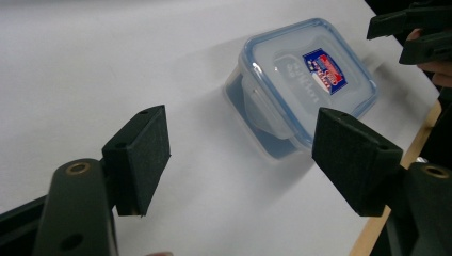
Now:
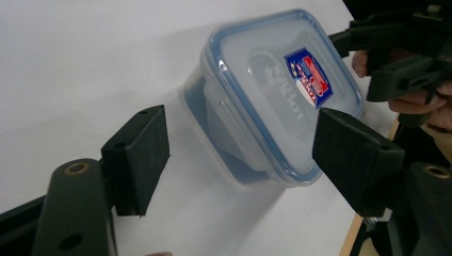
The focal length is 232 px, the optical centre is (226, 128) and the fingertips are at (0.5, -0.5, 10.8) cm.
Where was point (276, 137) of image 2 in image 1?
[297, 114]
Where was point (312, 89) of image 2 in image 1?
[327, 79]
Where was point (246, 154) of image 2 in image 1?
[274, 127]
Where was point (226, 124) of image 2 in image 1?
[258, 107]
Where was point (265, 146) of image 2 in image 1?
[288, 119]
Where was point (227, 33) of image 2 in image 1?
[258, 41]
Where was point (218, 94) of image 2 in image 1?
[252, 85]
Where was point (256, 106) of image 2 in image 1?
[280, 92]
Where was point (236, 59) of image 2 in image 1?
[264, 59]
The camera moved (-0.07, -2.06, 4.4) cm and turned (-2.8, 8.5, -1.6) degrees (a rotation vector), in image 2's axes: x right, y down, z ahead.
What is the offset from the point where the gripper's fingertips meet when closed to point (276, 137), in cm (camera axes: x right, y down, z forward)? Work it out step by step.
Match in image 1: (297, 114)
Lens distortion: small
Without the rotation = (297, 114) rotated by (2.8, -8.5, 1.6) degrees = (261, 105)
Disparity in y = 105 - 137 = -32 px
Pixels from centre = 105 - 128 = -23 px
Depth = (focal length × move down - pixels from centre × move ahead) / disparity = (232 × (-2.06) - (-23) × 4.4) / (-32) = (-477.92 - (-101.2)) / (-32) = -376.72 / (-32) = 11.8 cm
Right of the camera = (x - centre x) × depth / focal length = (276 - 226) × 11.8 / 232 = 2.5 cm
Down from the camera = (y - centre y) × depth / focal length = (137 - 128) × 11.8 / 232 = 0.5 cm
Offset = (right, down, depth) - fingertips = (2.5, 0.5, 11.8) - (0.5, -0.5, 10.8) = (2.0, 1.0, 1.0) cm
Would closing now pinch that exact spot? maybe
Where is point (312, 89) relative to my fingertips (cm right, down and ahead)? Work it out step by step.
Match in image 1: (327, 79)
Lens distortion: small
Without the rotation = (327, 79) rotated by (2.8, -8.5, 1.6) degrees = (291, 72)
Disparity in x = 291 - 312 = -21 px
Pixels from centre = 291 - 226 = 65 px
Depth = (focal length × move right - pixels from centre × move ahead) / disparity = (232 × (-0.07) - 65 × 4.4) / (-21) = (-16.24 - 286) / (-21) = -302.24 / (-21) = 14.4 cm
Right of the camera = (x - centre x) × depth / focal length = (312 - 226) × 14.4 / 232 = 5.3 cm
Down from the camera = (y - centre y) × depth / focal length = (89 - 128) × 14.4 / 232 = -2.4 cm
Offset = (right, down, depth) - fingertips = (5.3, -2.4, 14.4) - (0.5, -0.5, 10.8) = (4.8, -1.9, 3.6) cm
Would closing now pinch that exact spot? no
